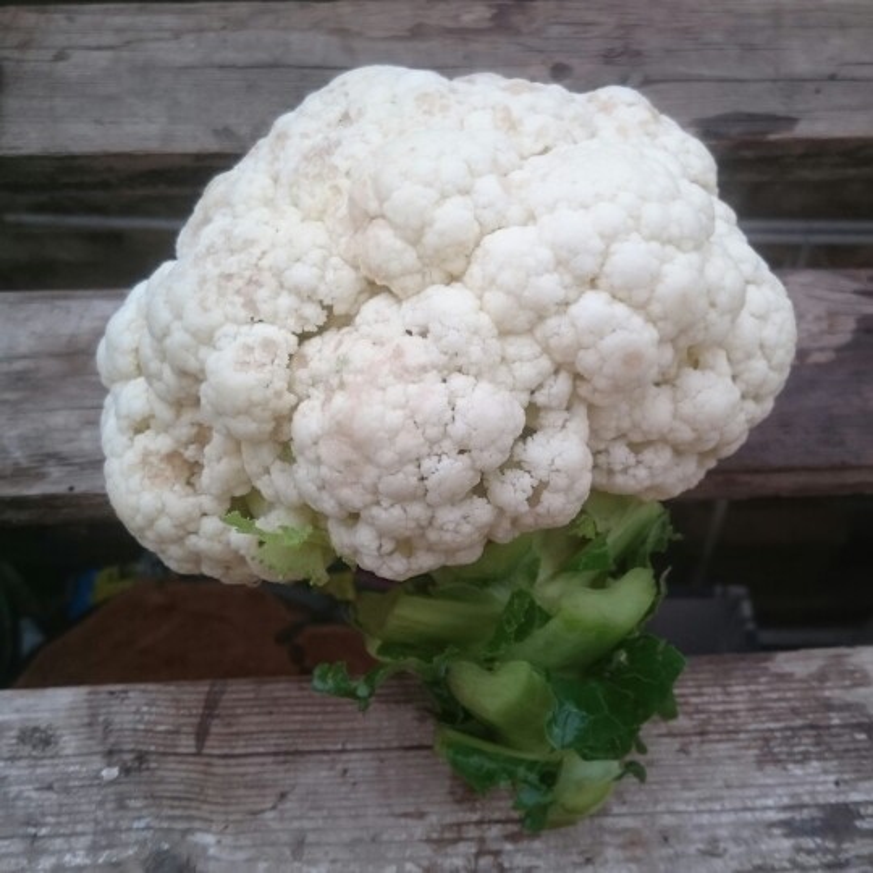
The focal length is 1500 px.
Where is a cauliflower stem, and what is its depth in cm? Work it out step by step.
Position in the image: (534, 658)
Endpoints: (359, 707), (660, 597)
Size in the image = √((660 − 359)² + (707 − 597)²) = 320 px
Real size ≈ 8.9 cm
Distance = focal length × real size / size in the image = 1500 × 8.9 / 320 = 41.7 cm
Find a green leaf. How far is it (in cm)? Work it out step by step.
Position in the image: (615, 699)
Endpoints: (556, 747), (674, 649)
Size in the image = √((674 − 556)² + (747 − 649)²) = 153 px
Real size ≈ 4.2 cm
Distance = focal length × real size / size in the image = 1500 × 4.2 / 153 = 41.2 cm
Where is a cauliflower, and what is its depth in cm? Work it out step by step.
Position in the image: (453, 398)
Endpoints: (356, 75), (576, 818)
Size in the image = √((576 − 356)² + (818 − 75)²) = 775 px
Real size ≈ 19.9 cm
Distance = focal length × real size / size in the image = 1500 × 19.9 / 775 = 38.5 cm
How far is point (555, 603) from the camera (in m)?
0.414
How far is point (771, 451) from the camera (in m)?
0.482
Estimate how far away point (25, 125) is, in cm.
53.1
